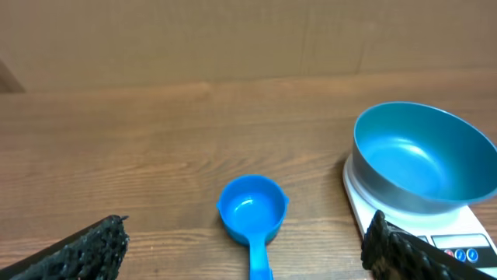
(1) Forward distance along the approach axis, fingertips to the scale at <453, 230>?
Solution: 167 millimetres
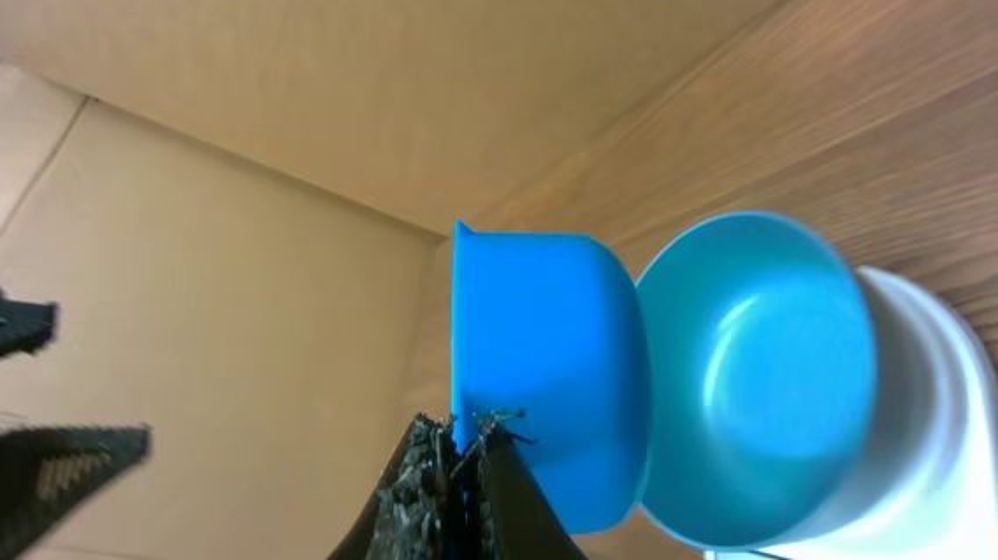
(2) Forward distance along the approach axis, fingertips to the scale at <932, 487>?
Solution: 111 millimetres
